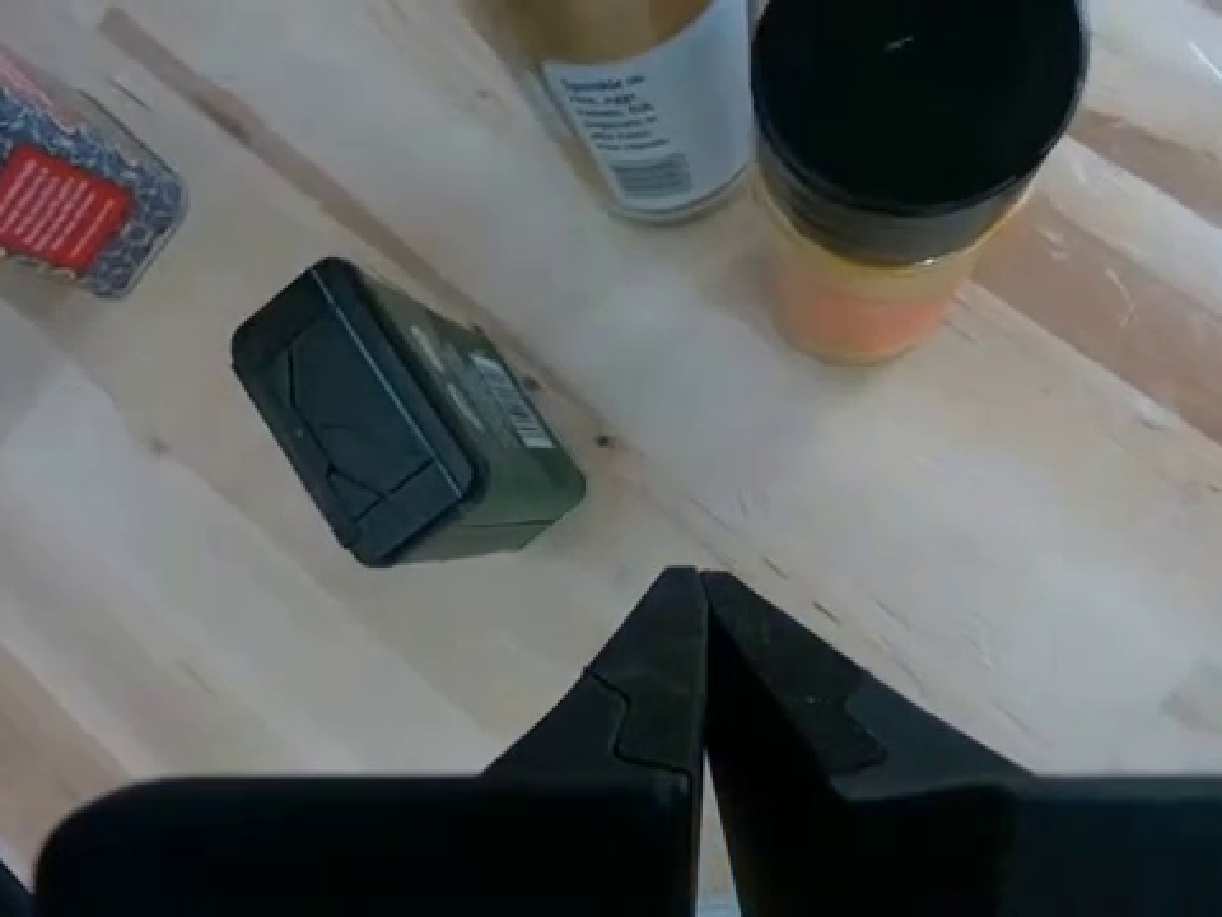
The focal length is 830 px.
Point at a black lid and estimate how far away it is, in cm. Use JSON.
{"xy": [917, 90], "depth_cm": 11.2}
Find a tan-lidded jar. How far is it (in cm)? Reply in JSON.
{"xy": [627, 64], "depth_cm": 14.9}
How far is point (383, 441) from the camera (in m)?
0.158
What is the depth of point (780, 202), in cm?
13.1
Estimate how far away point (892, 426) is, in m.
0.217
